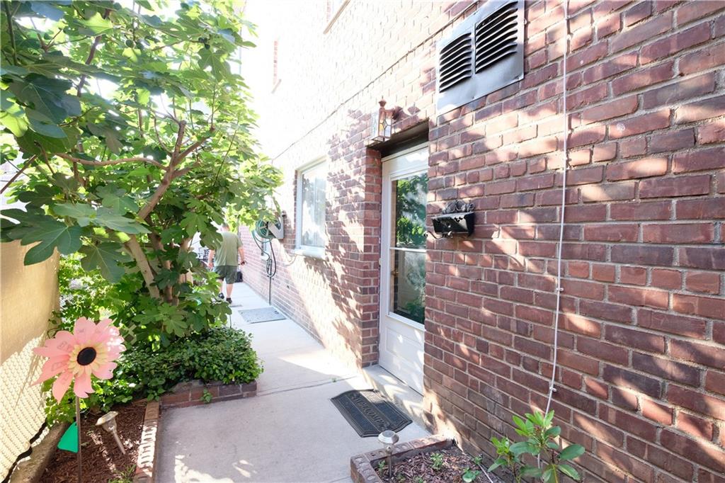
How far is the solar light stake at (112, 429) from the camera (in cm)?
203.3
